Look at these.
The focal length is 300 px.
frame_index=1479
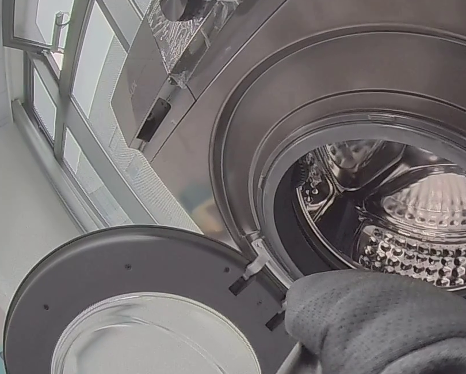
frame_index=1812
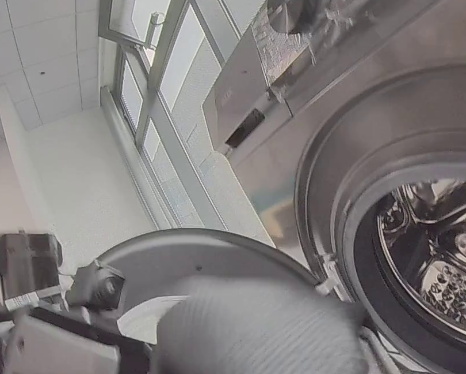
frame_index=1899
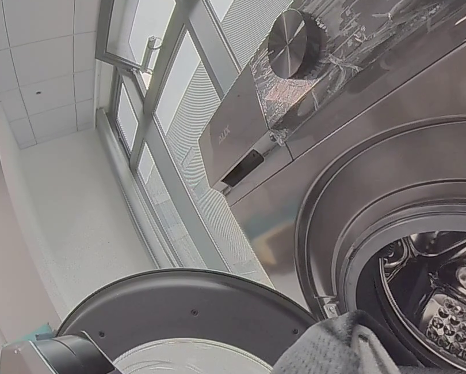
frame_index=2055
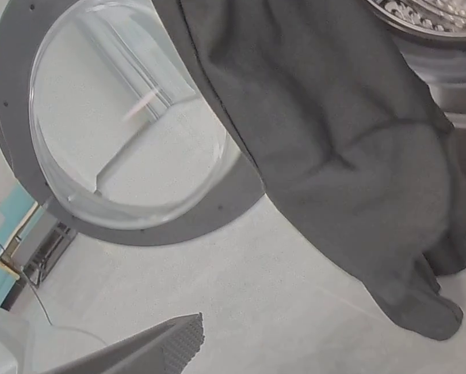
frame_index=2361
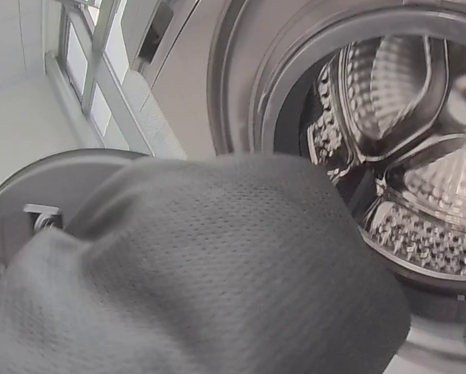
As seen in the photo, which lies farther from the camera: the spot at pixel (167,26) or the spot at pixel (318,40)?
The spot at pixel (167,26).
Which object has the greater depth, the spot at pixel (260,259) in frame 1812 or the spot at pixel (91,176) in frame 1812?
The spot at pixel (91,176) in frame 1812.
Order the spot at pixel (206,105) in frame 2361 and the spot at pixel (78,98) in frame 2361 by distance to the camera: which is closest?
The spot at pixel (206,105) in frame 2361.
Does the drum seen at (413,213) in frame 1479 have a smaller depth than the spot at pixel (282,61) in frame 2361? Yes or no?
No.
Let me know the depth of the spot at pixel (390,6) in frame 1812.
0.16 m.
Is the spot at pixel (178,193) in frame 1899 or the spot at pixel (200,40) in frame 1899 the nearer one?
The spot at pixel (200,40) in frame 1899.
